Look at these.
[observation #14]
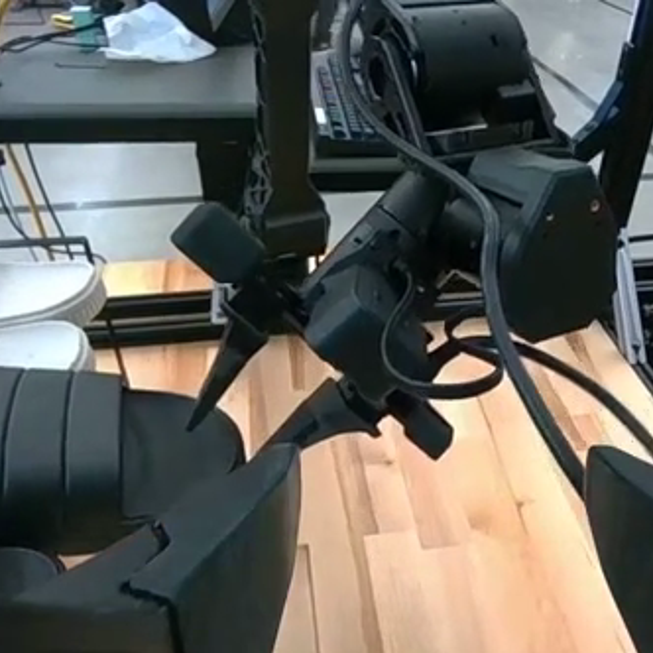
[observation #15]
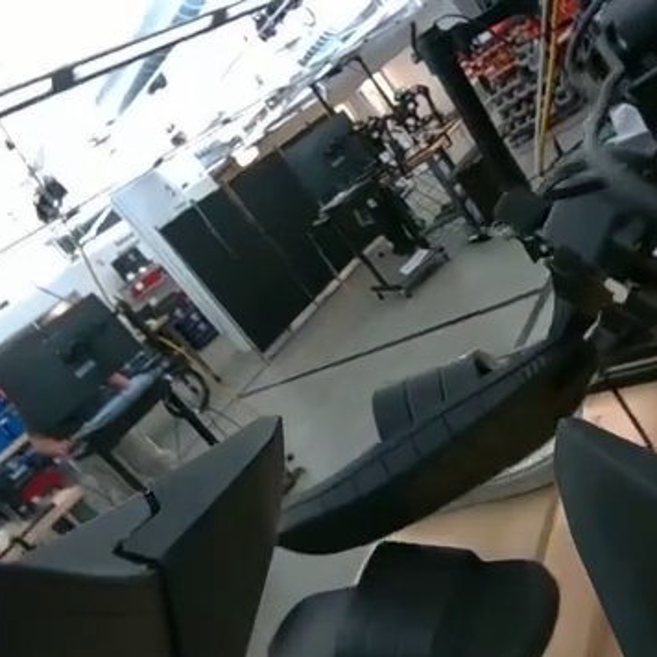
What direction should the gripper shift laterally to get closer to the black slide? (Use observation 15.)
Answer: Right
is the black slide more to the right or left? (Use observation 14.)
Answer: Left
